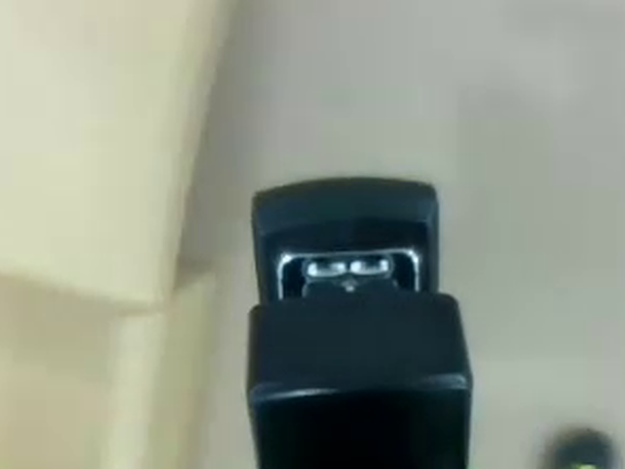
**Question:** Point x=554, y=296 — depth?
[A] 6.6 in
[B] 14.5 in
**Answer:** [B] 14.5 in

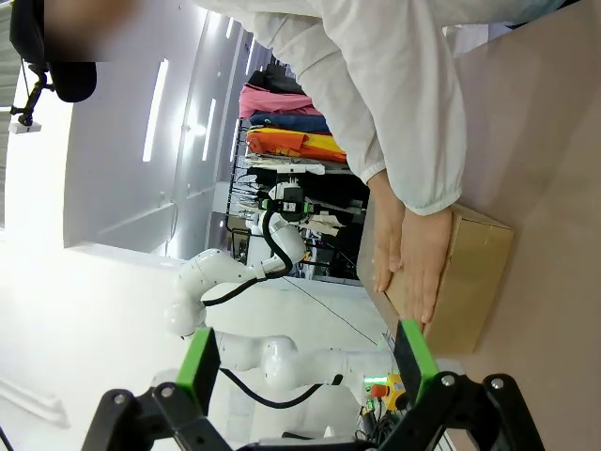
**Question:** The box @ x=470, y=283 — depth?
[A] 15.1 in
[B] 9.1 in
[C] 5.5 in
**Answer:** [A] 15.1 in

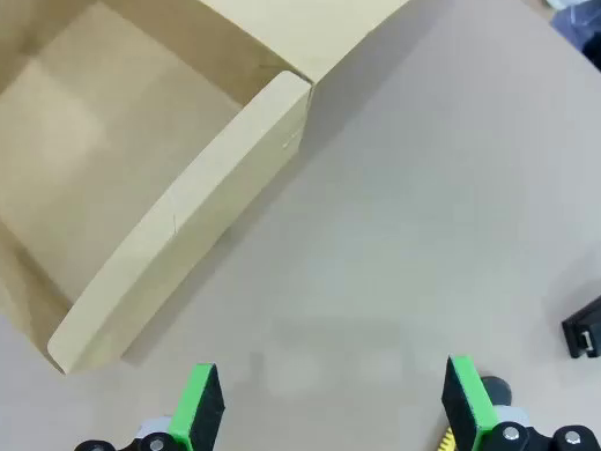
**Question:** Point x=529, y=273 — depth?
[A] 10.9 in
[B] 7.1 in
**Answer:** [A] 10.9 in

